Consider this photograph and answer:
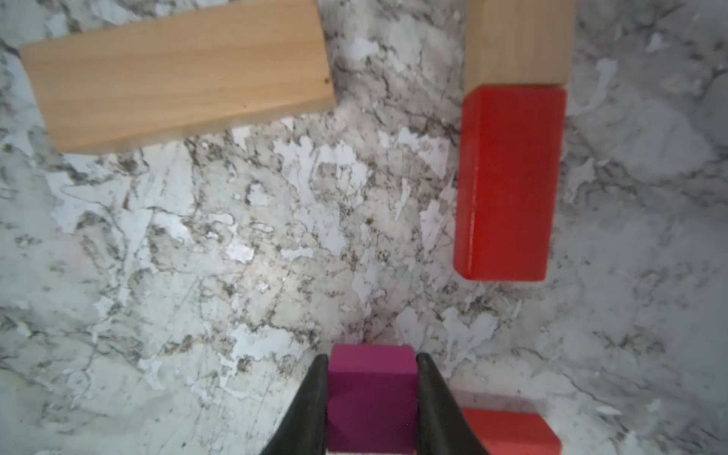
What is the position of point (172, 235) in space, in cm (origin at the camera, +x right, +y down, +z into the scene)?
(-7.5, 0.3, 9.9)

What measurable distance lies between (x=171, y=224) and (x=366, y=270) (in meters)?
0.077

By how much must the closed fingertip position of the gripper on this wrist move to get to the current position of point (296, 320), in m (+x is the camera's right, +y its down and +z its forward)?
(-0.029, -0.014, 0.011)

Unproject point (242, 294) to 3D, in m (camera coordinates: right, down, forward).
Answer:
(-0.050, 0.026, 0.104)

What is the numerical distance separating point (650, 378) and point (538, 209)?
0.105m

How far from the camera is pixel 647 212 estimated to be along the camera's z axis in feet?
0.339

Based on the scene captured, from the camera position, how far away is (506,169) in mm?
84

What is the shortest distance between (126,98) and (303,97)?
54 mm

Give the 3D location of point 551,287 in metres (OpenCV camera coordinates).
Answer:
(0.078, 0.024, 0.107)

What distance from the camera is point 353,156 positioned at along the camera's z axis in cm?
9.6

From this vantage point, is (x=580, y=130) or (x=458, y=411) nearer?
(x=458, y=411)

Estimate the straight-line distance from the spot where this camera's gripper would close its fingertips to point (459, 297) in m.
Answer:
0.046

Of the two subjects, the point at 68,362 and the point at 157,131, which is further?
the point at 68,362

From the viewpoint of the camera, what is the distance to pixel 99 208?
97mm

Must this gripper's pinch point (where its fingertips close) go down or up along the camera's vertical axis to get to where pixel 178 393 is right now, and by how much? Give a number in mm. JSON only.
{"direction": "down", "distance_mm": 17}

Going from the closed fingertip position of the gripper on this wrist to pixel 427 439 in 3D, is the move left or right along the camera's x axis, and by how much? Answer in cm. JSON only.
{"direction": "right", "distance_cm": 1.7}

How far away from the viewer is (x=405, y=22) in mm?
89

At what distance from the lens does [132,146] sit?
0.289 feet

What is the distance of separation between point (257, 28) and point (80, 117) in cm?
6.0

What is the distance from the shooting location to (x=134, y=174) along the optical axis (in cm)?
9.5

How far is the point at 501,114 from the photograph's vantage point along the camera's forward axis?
81mm

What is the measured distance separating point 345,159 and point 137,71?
0.067 m

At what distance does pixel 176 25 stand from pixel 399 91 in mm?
71

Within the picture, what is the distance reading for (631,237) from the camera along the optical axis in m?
0.105
